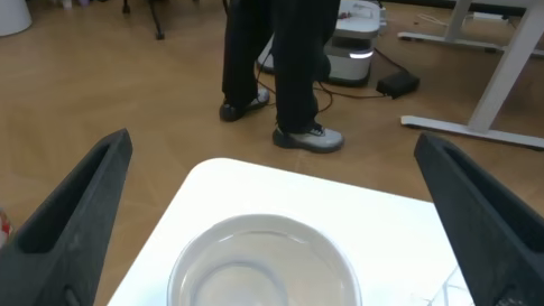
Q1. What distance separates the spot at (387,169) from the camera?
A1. 1.392 m.

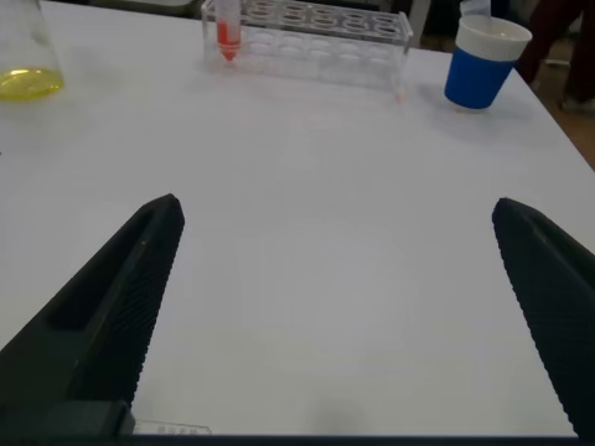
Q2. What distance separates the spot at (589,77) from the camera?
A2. 2.017 m.

